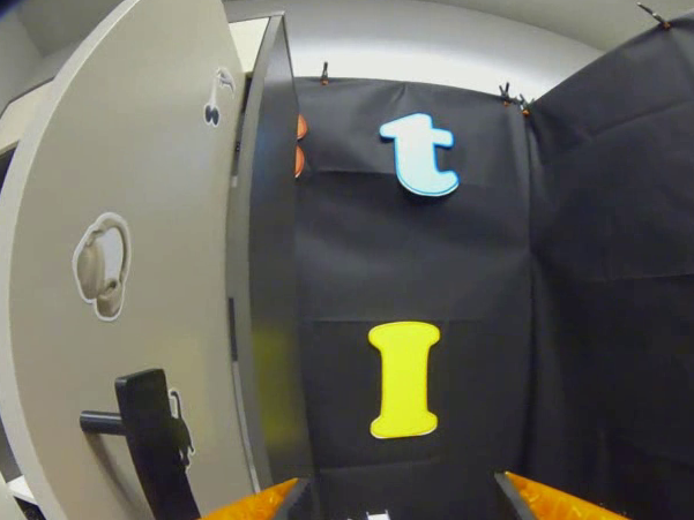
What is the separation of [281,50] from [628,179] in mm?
690

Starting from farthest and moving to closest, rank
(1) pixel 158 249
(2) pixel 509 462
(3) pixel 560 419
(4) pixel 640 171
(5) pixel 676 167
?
(2) pixel 509 462 → (3) pixel 560 419 → (4) pixel 640 171 → (5) pixel 676 167 → (1) pixel 158 249

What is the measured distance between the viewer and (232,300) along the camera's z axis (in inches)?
12.91

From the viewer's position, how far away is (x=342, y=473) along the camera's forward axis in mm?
724

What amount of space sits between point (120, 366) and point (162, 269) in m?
0.079

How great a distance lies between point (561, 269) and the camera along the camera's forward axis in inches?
30.14

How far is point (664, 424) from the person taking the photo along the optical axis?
38.9cm

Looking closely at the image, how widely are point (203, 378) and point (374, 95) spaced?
3.274ft

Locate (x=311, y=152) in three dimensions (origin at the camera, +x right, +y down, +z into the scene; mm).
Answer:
(-96, -313, 906)

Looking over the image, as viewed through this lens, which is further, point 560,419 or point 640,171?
point 560,419

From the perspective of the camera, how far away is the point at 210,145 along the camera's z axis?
11.77 inches

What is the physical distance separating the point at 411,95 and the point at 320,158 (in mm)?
392

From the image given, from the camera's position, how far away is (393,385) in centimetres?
78.4

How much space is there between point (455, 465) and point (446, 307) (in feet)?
1.511

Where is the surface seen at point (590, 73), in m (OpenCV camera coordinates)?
(0.588, -0.597, 0.685)

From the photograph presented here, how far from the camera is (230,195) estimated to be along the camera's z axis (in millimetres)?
348

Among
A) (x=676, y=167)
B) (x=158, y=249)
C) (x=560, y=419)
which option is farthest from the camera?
(x=560, y=419)

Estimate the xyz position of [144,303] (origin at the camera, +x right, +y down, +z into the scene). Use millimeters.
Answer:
(-120, 24, 192)

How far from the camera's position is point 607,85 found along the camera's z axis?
62.7cm

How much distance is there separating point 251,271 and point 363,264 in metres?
0.517

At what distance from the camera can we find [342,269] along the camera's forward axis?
83.6cm

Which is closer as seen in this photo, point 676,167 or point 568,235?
point 676,167
